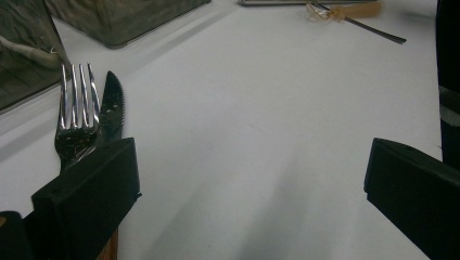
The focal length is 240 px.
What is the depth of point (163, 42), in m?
0.216
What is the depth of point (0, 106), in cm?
14.5
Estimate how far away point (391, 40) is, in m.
0.290
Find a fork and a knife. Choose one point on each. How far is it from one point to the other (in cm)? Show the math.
Fork: at (77, 131), depth ≈ 14.3 cm
Knife: at (111, 115), depth ≈ 15.3 cm
Gap in the image plane ≈ 1.9 cm
Depth gap = 15.3 - 14.3 = 1.0 cm
Distance = sqrt(gap in the image plane^2 + depth gap^2) = sqrt(1.9^2 + 1.0^2) = 2.1 cm
